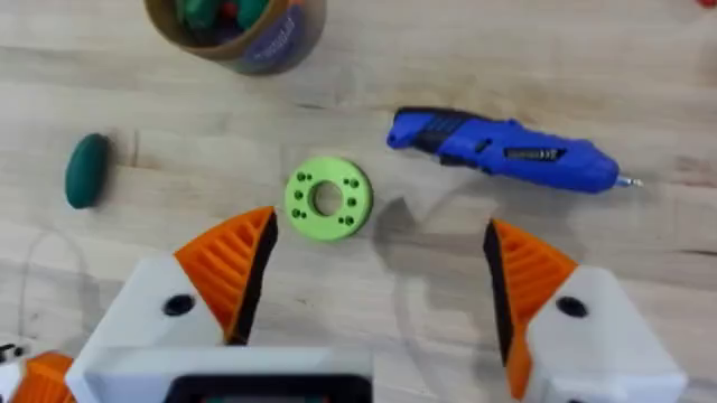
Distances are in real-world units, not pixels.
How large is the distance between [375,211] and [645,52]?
0.295 metres

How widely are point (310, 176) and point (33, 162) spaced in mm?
384

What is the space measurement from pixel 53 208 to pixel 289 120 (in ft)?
1.092

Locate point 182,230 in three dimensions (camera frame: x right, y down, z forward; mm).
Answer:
(-211, 40, 477)

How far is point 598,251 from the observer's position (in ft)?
1.249

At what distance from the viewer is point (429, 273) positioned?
0.413 meters

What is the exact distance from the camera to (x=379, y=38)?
0.436m

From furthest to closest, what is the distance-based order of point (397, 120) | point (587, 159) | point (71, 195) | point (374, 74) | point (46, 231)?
1. point (46, 231)
2. point (71, 195)
3. point (374, 74)
4. point (397, 120)
5. point (587, 159)

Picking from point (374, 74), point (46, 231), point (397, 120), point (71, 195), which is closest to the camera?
point (397, 120)

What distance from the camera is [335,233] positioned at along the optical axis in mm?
415

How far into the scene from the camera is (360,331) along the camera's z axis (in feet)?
1.399

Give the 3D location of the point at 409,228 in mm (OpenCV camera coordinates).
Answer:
(47, 34, 420)

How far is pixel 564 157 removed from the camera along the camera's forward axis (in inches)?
13.88

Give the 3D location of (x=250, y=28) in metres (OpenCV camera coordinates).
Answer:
(-0.099, -0.146, 0.359)

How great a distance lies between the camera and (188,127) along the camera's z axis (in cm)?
48.1

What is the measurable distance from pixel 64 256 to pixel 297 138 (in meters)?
0.337

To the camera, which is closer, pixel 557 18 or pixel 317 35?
pixel 557 18

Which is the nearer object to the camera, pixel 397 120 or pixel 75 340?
pixel 397 120

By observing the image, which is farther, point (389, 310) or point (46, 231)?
point (46, 231)

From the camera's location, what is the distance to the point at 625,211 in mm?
377

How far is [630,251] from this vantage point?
37.5 centimetres

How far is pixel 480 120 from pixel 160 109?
1.211 feet

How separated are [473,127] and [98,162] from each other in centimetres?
42.9
